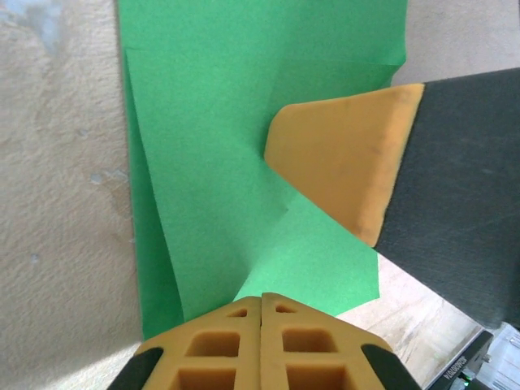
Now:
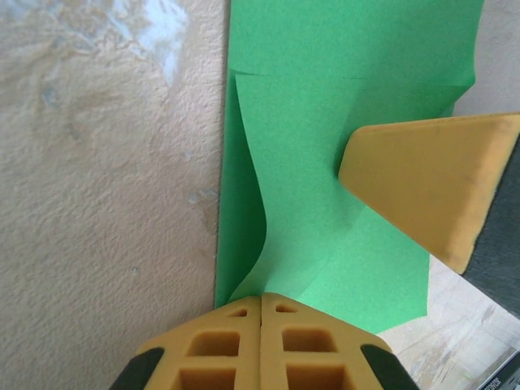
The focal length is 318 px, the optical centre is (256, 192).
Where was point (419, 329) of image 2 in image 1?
[376, 311]
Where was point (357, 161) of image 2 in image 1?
[279, 138]
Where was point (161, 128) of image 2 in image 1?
[47, 103]
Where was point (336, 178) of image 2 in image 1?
[262, 159]
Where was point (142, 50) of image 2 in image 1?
[10, 16]
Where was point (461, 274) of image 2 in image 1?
[373, 247]
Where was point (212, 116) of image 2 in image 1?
[109, 91]
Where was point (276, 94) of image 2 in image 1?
[183, 68]
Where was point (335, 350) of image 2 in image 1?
on the gripper
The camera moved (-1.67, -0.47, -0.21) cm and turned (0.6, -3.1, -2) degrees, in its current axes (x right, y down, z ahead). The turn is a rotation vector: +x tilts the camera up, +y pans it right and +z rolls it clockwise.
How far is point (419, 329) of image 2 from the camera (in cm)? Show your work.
Same point in image 1: (376, 311)
Lens distortion: small
Without the rotation = (376, 311) rotated by (-0.6, 3.1, 2) degrees = (392, 322)
Shift in x = 392 - 419 = -27 px
Pixels from centre = 392 - 256 = 136 px
Depth = (focal length × move right - pixels from centre × move ahead) / shift = (318 × (-1.67) - 136 × (-0.21)) / (-27) = (-531.06 - (-28.56)) / (-27) = -502.5 / (-27) = 18.6 cm
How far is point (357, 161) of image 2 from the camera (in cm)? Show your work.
Same point in image 1: (279, 138)
Lens distortion: small
Without the rotation = (279, 138) rotated by (-0.6, 3.1, 2) degrees = (298, 142)
Shift in x = 298 - 357 = -59 px
Pixels from centre = 298 - 256 = 42 px
Depth = (focal length × move right - pixels from centre × move ahead) / shift = (318 × (-1.67) - 42 × (-0.21)) / (-59) = (-531.06 - (-8.82)) / (-59) = -522.24 / (-59) = 8.9 cm
